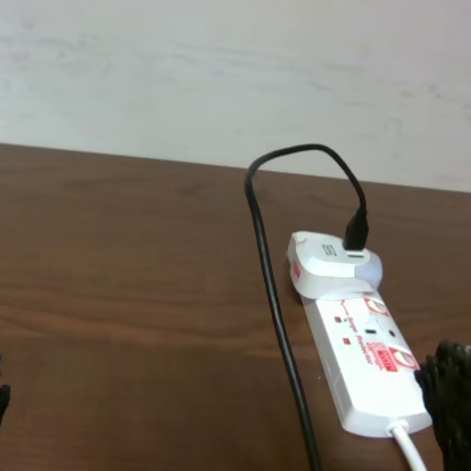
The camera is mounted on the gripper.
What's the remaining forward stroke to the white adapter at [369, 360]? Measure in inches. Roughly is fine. 6
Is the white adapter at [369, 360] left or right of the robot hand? right
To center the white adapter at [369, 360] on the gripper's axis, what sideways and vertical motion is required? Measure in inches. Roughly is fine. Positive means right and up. (5, -5)
